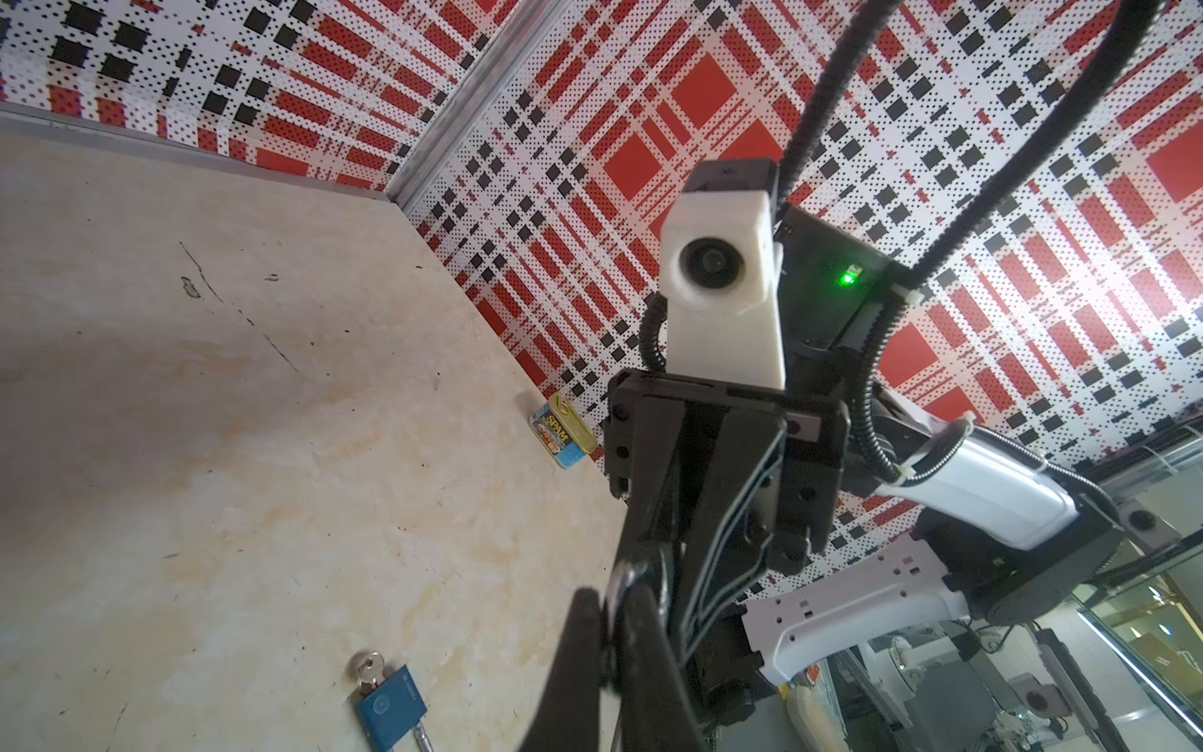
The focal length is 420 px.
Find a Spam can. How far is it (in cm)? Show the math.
Position in the image: (557, 427)
Opposite edges: (542, 405), (582, 457)
Apparent span = sqrt((582 - 542)^2 + (457 - 405)^2) = 66 px
Real span: about 9.2 cm
Distance = focal length * real span / apparent span = 420 * 9.2 / 66 = 58.5 cm
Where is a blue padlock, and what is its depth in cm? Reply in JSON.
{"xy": [390, 711], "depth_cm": 28.6}
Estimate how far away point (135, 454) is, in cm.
27.3
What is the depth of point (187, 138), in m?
0.467
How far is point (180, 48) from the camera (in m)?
0.414
